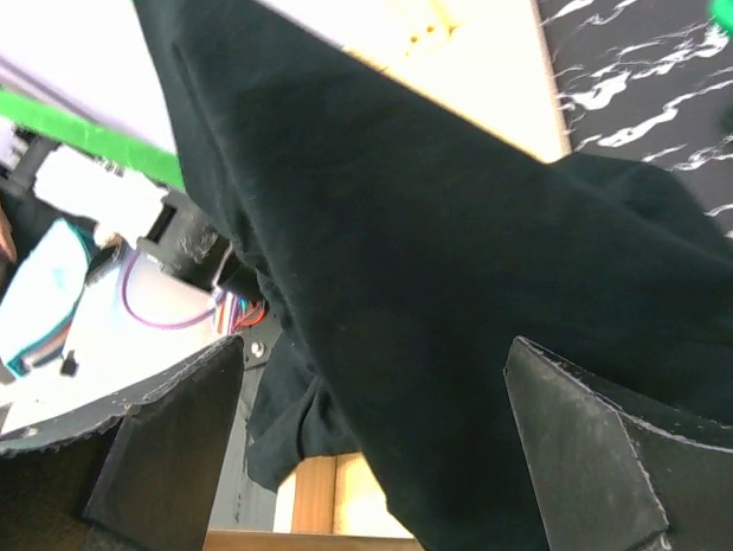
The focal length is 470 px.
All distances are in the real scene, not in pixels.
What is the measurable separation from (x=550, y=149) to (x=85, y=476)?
0.333 meters

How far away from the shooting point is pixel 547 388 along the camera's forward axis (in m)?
0.111

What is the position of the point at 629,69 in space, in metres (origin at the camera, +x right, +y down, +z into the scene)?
(0.216, -0.169, 0.376)

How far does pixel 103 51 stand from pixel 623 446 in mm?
756

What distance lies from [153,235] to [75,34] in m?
0.369

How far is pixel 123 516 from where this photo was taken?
80 millimetres

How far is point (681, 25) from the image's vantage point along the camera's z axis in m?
0.364

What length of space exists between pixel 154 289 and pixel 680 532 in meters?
0.753

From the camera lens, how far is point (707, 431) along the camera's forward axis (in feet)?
0.233

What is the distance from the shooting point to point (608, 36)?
40.4 centimetres

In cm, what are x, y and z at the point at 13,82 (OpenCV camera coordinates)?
(-48.0, -26.2, 63.8)

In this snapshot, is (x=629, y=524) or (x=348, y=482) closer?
(x=629, y=524)

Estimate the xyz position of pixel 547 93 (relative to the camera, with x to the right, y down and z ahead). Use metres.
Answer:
(0.138, -0.139, 0.350)

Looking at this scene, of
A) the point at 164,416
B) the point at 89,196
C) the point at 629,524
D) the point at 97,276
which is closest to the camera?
the point at 629,524

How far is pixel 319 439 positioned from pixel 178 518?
0.822ft

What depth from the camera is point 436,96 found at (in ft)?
1.654

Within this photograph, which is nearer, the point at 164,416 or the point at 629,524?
the point at 629,524

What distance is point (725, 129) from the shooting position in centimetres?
30.9

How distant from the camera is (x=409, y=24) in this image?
1.705ft

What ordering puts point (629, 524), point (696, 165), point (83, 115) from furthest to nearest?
point (83, 115) > point (696, 165) > point (629, 524)

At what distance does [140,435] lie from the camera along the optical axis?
3.35 inches

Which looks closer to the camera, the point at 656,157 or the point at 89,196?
the point at 656,157

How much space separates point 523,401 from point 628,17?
0.419 m
